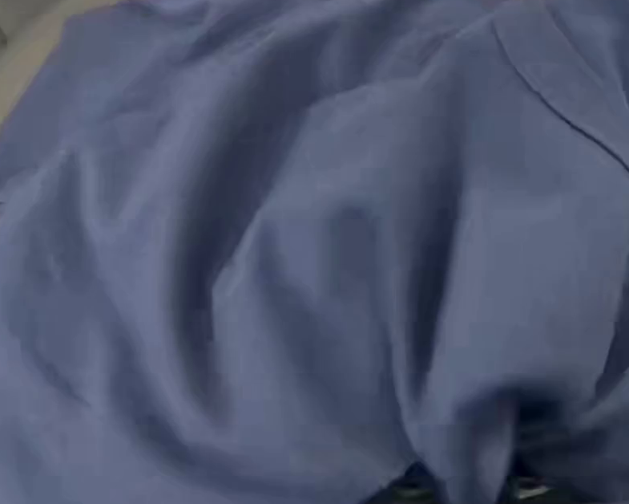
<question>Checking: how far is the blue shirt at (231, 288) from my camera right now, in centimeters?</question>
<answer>14.4 cm</answer>
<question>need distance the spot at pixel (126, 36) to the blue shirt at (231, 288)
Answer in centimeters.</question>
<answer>19.4 cm</answer>
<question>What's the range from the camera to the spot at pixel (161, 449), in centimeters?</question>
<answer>13.7 cm</answer>
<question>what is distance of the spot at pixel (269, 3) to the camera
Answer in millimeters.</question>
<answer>215 mm</answer>
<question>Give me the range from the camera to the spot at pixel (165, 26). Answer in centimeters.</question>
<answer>23.7 cm</answer>
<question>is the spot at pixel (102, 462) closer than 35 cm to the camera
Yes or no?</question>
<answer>yes</answer>
